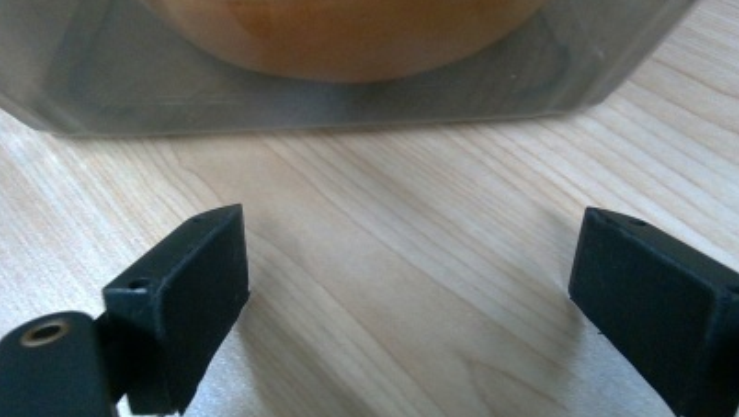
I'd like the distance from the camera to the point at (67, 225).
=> 11.3 centimeters from the camera.
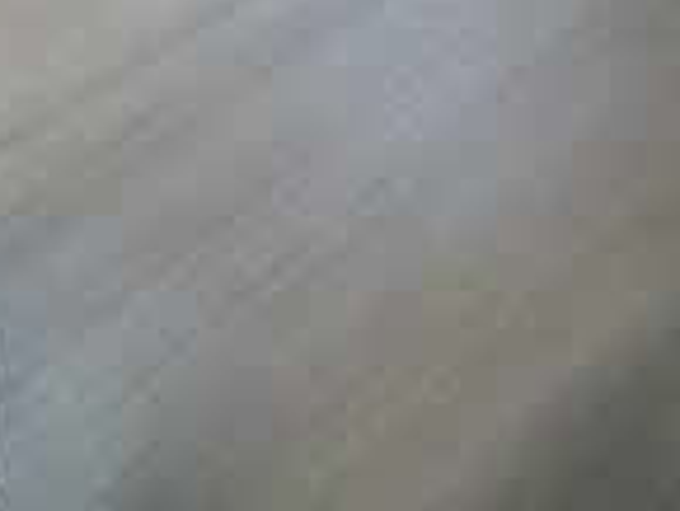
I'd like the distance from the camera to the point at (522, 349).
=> 13.1 centimeters from the camera.
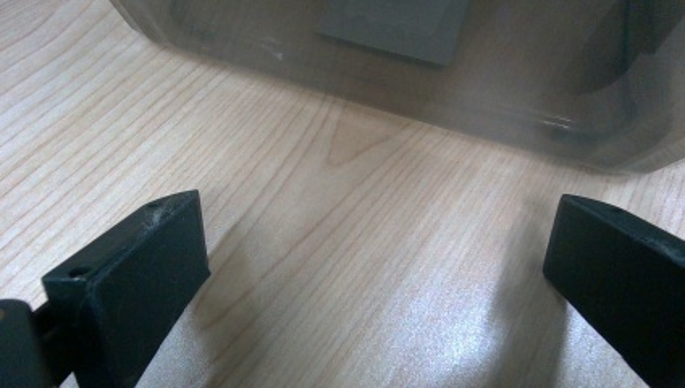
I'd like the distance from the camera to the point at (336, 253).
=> 9.7 centimeters from the camera.
